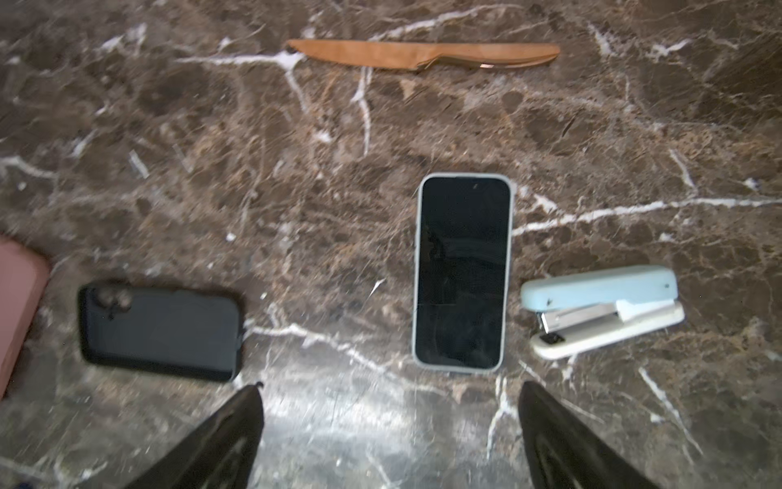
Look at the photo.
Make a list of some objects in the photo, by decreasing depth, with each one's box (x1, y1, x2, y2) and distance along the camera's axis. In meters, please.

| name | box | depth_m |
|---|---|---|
| black phone case | [78, 283, 242, 381] | 0.249 |
| copper knife | [288, 39, 560, 70] | 0.220 |
| smartphone | [412, 173, 514, 372] | 0.218 |
| light blue stapler | [521, 265, 685, 360] | 0.203 |

